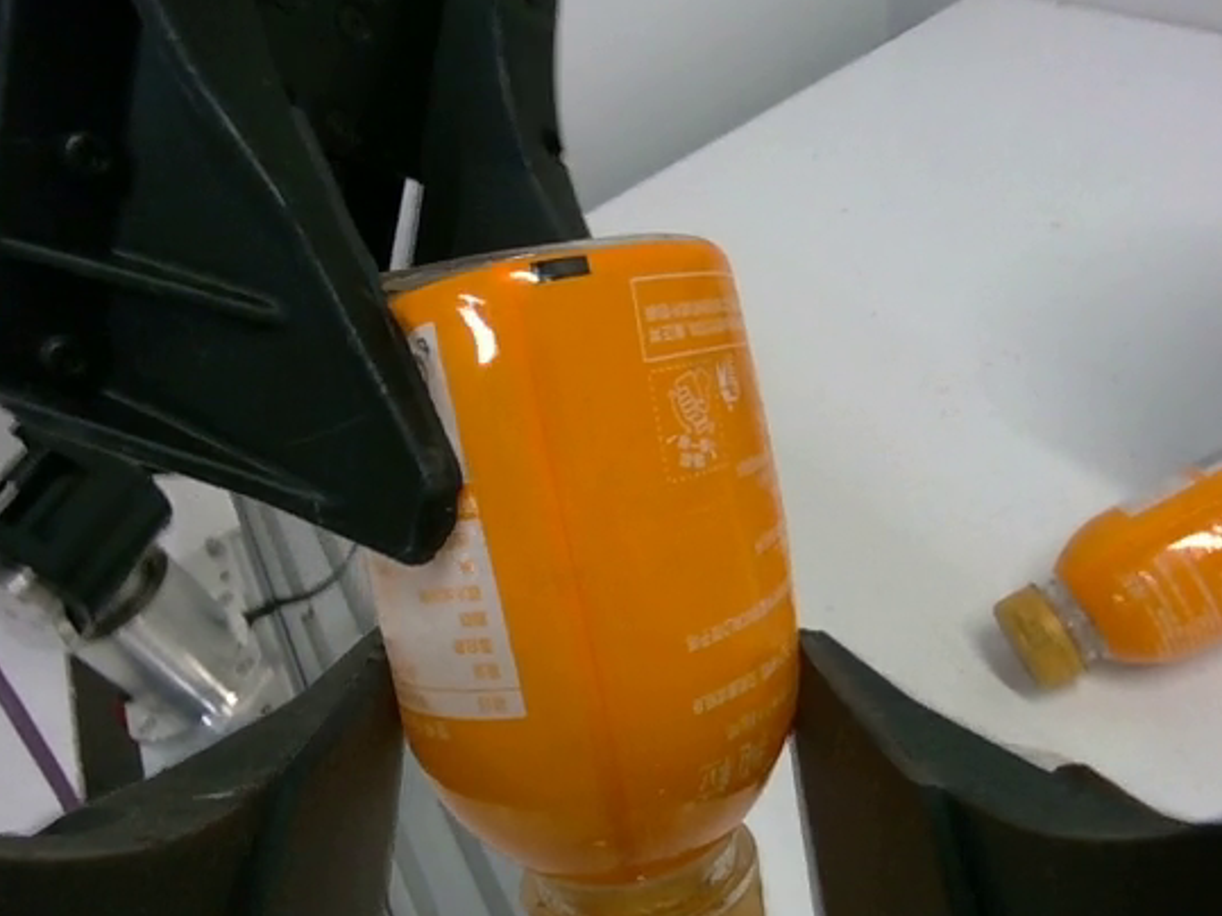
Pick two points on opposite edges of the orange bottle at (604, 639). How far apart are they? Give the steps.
Actual span ~ 5.8 cm
Opposite edges: (394, 670), (793, 613)
Span in the image = sqrt((793 - 394)**2 + (670 - 613)**2) = 403 px
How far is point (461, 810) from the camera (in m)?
0.128
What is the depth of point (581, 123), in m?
0.759
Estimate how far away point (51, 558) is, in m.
0.380
